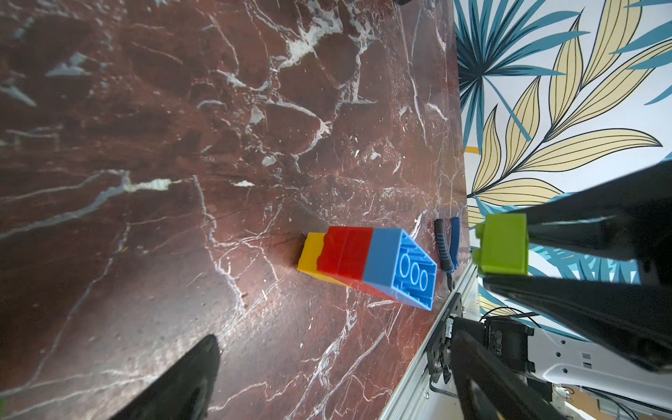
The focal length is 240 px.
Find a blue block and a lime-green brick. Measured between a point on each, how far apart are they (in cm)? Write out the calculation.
Blue block: pixel (400, 270), depth ≈ 13.6 cm
Lime-green brick: pixel (500, 257), depth ≈ 12.7 cm
Gap in the image plane ≈ 5.3 cm
Depth gap = 13.6 - 12.7 = 0.9 cm
Distance = sqrt(gap in the image plane^2 + depth gap^2) = sqrt(5.3^2 + 0.9^2) = 5.4 cm
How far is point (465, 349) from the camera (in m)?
0.084
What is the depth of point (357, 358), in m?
0.266
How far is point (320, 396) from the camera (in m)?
0.222
